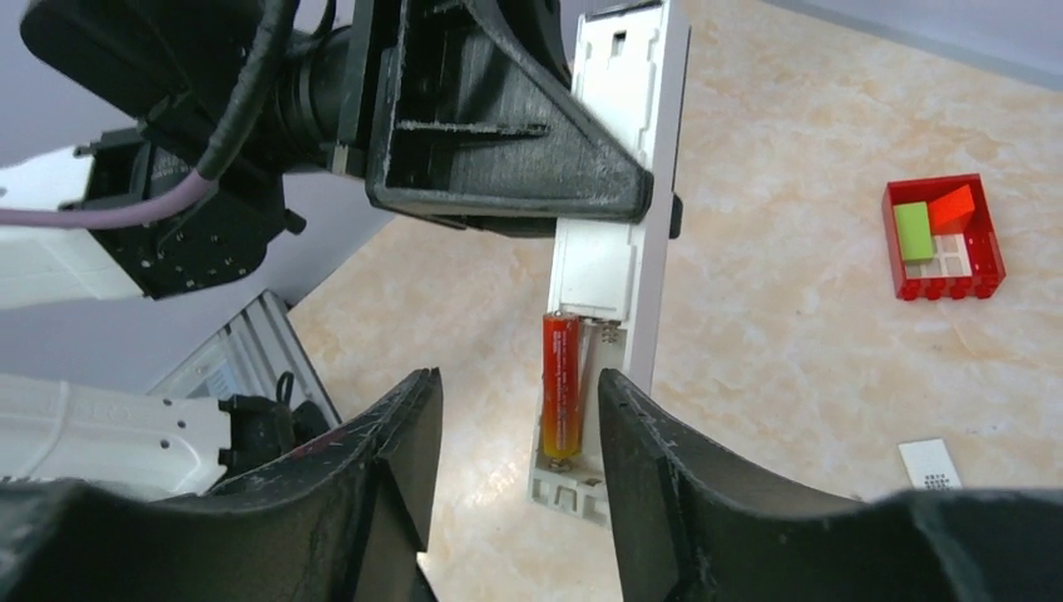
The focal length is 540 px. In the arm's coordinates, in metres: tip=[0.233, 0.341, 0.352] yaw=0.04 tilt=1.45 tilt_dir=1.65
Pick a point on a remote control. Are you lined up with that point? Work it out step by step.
Remote control: at (604, 243)
Spot straight below the gripper: (534, 398)
Gap right in the image ~ 0.028 m
Gap up in the image ~ 0.035 m
Image right, in the arm's axes = (cos(yaw), sin(yaw)) = (cos(0.04), sin(0.04)) = (0.999, 0.040)
Image up, in the arm's axes = (-sin(yaw), cos(yaw)) = (-0.040, 0.999)
Move = gap right * image right + gap up * image up = 0.028 * (0.999, 0.040) + 0.035 * (-0.040, 0.999) = (0.027, 0.036) m
Target = tip + move = (0.233, 0.341) + (0.027, 0.036) = (0.260, 0.377) m
Distance to move = sqrt(0.027**2 + 0.036**2) = 0.045 m
Lined up (within 0.02 m)? 0.045 >= 0.02, so no
